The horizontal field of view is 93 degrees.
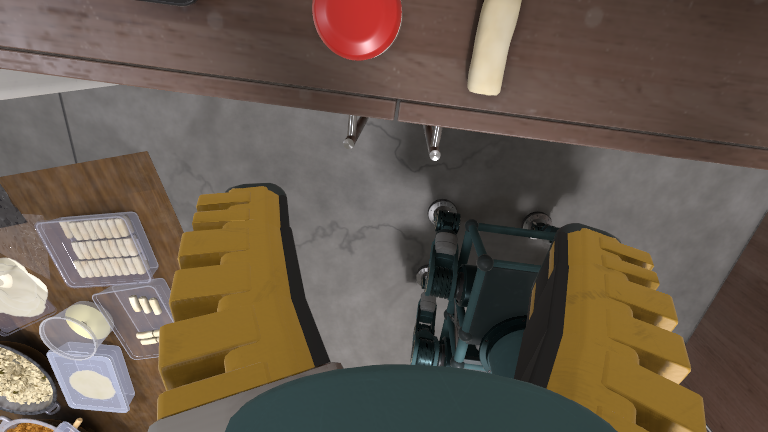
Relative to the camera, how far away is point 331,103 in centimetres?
33.3

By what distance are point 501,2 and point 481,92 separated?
0.210 ft

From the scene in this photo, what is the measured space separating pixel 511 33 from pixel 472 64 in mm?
35

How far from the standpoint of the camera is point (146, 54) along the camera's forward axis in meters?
0.32

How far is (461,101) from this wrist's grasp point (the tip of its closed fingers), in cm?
24.3

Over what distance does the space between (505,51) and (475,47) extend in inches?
0.91

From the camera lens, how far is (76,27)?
0.32 metres

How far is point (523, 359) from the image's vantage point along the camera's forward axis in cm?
9.5

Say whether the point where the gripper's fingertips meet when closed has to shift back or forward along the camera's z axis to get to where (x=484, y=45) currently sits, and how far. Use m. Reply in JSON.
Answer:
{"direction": "forward", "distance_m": 0.168}

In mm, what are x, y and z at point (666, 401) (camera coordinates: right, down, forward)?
(48, 32, 63)

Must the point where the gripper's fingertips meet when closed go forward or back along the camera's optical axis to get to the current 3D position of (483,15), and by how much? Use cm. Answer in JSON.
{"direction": "forward", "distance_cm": 16.3}

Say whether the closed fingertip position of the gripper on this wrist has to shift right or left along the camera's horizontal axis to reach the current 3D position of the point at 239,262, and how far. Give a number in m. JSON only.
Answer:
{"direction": "left", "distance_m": 0.042}

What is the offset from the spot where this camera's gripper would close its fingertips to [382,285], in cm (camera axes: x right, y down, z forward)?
(-1.6, 24.7, 125.8)

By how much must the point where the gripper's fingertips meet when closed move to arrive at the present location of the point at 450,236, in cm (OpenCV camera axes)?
(15.6, 3.9, 80.2)

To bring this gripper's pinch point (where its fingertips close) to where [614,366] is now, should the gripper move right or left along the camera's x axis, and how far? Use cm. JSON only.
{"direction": "right", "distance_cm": 3.2}

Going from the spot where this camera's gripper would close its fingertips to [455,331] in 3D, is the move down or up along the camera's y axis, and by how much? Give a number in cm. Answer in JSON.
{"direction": "down", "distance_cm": 27.3}

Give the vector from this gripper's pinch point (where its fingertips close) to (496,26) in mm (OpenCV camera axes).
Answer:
(75, -156, 161)

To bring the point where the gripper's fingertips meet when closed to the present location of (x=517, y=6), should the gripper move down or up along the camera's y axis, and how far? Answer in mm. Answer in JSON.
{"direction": "up", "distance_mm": 168}

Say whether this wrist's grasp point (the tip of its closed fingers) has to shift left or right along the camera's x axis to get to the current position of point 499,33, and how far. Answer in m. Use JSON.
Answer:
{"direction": "right", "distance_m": 0.078}

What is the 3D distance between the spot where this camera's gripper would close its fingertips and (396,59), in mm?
244
